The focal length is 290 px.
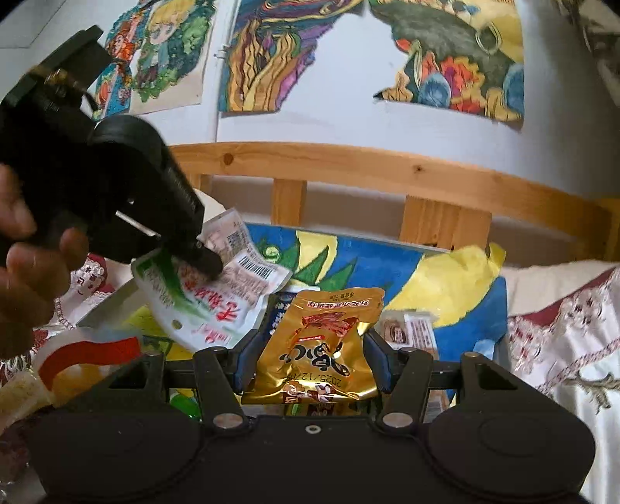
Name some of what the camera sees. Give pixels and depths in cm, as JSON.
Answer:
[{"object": "gold foil pouch", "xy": [322, 341], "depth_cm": 13.9}, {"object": "packet", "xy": [217, 294], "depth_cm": 21.1}]

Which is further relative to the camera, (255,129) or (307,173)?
(255,129)

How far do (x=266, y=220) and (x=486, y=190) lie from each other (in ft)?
1.05

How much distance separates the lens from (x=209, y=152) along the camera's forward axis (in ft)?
1.42

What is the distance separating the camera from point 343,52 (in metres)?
0.37

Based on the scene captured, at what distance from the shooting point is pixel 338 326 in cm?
14.8

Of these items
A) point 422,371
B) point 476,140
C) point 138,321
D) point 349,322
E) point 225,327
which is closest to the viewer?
point 422,371

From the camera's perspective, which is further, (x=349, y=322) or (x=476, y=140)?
(x=476, y=140)

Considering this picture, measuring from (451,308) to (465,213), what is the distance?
14.8cm

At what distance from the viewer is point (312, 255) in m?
0.34

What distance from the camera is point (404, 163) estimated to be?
0.34 meters

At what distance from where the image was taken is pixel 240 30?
40.8 centimetres

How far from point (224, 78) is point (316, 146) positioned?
27.3 centimetres

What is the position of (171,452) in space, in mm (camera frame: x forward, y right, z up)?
(42, -27, -35)

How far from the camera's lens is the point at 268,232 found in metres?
0.37

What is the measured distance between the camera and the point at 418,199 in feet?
1.14

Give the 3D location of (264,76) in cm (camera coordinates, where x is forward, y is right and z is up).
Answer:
(42.8, -8.6, 33.7)

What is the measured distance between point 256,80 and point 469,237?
1.431 ft
